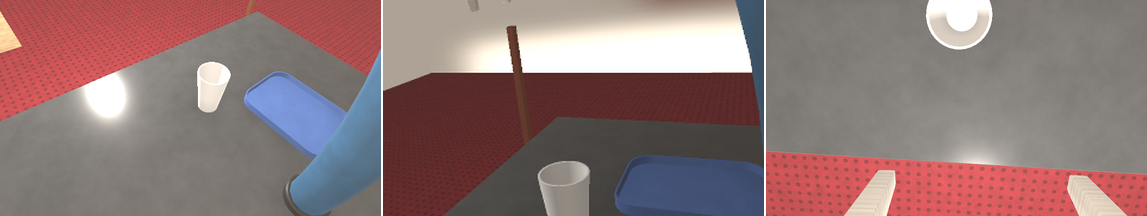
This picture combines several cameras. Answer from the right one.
<question>Tell me how far into the scene the cup at (959, 22) sits, measured from the camera. Answer in inches. Number only.</question>
<answer>16.8</answer>
<question>What's the depth of the spot at (807, 168) in this frame, in inches? Number only.</question>
<answer>63.3</answer>
<question>Compute the norm of the vector from the spot at (892, 118) to the cup at (959, 22). Answer in inches. Number only.</question>
<answer>7.6</answer>
<question>I want to know how far the spot at (778, 29) is from the camera. Answer in inches. Number only.</question>
<answer>17.6</answer>
<question>The spot at (792, 116) or the spot at (921, 165): which one is nearer the camera?</question>
<answer>spot at (792, 116)</answer>
